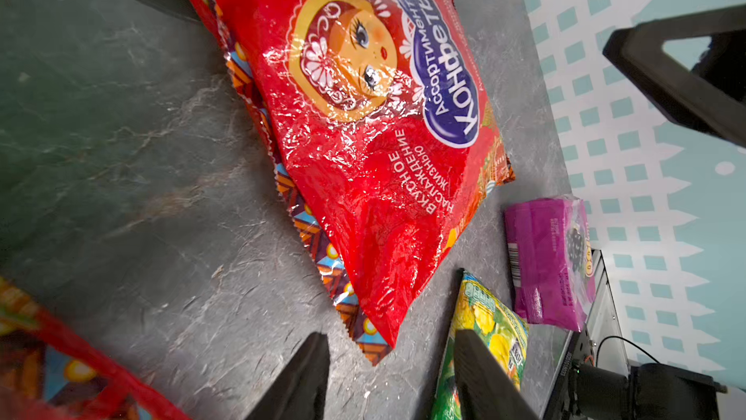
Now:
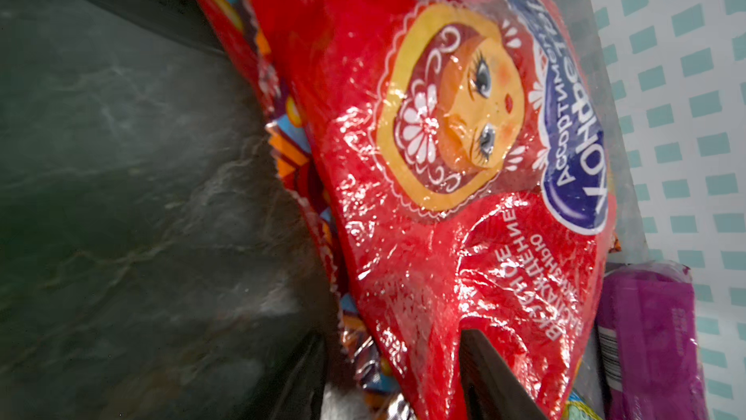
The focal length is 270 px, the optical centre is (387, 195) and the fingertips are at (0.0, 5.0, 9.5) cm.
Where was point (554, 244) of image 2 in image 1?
[432, 153]
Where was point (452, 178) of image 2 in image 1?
[349, 100]
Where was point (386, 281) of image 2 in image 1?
[306, 158]
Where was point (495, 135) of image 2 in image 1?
[376, 73]
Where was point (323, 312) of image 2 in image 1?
[269, 185]
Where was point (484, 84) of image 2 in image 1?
[363, 39]
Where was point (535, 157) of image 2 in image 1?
[412, 92]
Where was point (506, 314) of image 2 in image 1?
[397, 196]
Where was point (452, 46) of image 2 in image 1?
[335, 15]
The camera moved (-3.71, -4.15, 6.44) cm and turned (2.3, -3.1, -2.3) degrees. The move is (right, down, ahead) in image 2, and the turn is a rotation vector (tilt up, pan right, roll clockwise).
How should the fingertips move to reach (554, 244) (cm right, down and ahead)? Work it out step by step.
Match in image 1: (432, 153)
Lens distortion: small
Without the rotation = (432, 153) rotated by (-2.3, 3.1, 2.3) degrees = (448, 166)
Parallax in x = 448 - 554 = -106 px
Pixels from centre = 448 - 387 = 61 px
Depth = (focal length × move right - pixels from centre × move ahead) / parallax = (270 × (-3.71) - 61 × 6.44) / (-106) = (-1001.7 - 392.84) / (-106) = -1394.54 / (-106) = 13.2 cm
Right of the camera ≈ 8.2 cm
Down from the camera ≈ 2.2 cm
Offset = (right, down, depth) - fingertips = (8.2, 2.2, 13.2) - (0.0, 5.0, 9.5) = (8.2, -2.8, 3.7) cm
Between the fingers? no
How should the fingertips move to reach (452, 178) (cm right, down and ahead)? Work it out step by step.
Match in image 1: (349, 100)
Lens distortion: small
Without the rotation = (349, 100) rotated by (-2.3, 3.1, 2.3) degrees = (368, 111)
Parallax in x = 368 - 452 = -84 px
Pixels from centre = 368 - 387 = -19 px
Depth = (focal length × move right - pixels from centre × move ahead) / parallax = (270 × (-3.71) - (-19) × 6.44) / (-84) = (-1001.7 - (-122.36)) / (-84) = -879.34 / (-84) = 10.5 cm
Right of the camera = (x - centre x) × depth / focal length = (452 - 387) × 10.5 / 270 = 2.5 cm
Down from the camera = (y - centre y) × depth / focal length = (178 - 195) × 10.5 / 270 = -0.7 cm
Offset = (right, down, depth) - fingertips = (2.5, -0.7, 10.5) - (0.0, 5.0, 9.5) = (2.5, -5.7, 1.0) cm
Between the fingers? no
